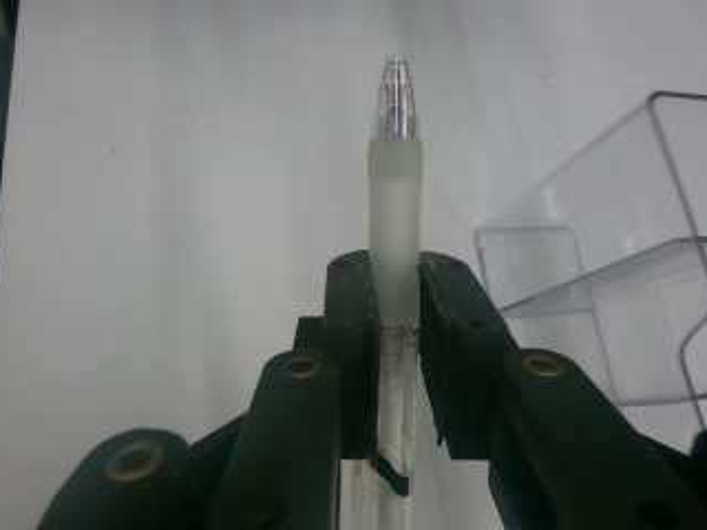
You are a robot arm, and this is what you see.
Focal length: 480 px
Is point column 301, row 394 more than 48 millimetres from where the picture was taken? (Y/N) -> Y
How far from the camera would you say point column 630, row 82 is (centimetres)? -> 29.2 centimetres
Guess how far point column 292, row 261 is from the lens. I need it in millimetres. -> 201 millimetres
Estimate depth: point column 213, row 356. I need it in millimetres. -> 181 millimetres
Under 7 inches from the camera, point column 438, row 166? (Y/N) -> N
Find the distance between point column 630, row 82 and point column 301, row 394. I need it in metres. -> 0.315 metres
